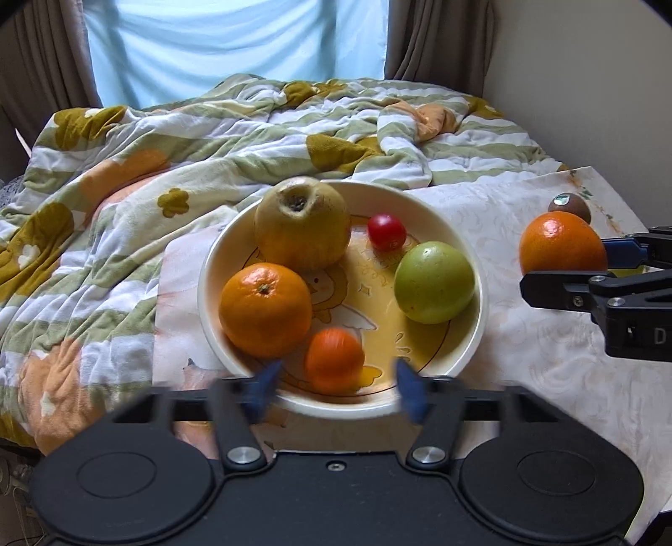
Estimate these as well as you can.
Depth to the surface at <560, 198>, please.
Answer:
27.5 cm or so.
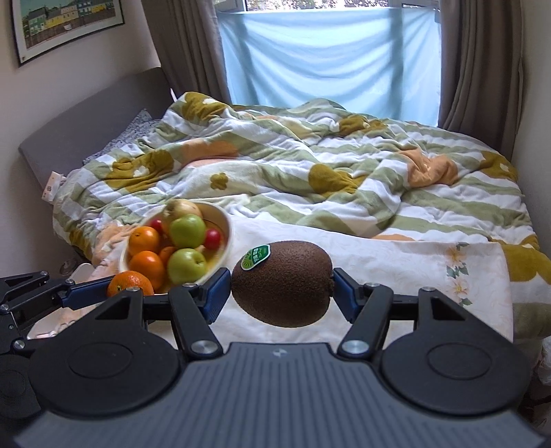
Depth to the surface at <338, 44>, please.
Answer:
116.9 cm or so.
